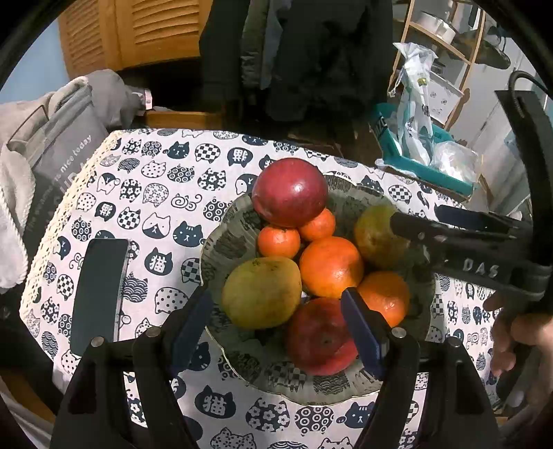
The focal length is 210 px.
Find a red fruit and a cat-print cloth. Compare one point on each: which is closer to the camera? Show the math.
Red fruit: at (290, 190), depth ≈ 18.0 cm
Cat-print cloth: at (164, 187), depth ≈ 27.0 cm
Comparison: 18.0 < 27.0
Closer to the camera: red fruit
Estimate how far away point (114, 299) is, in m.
0.18
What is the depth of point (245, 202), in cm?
25.9
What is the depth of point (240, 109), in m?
0.65
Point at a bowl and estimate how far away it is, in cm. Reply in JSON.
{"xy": [256, 356], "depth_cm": 18.5}
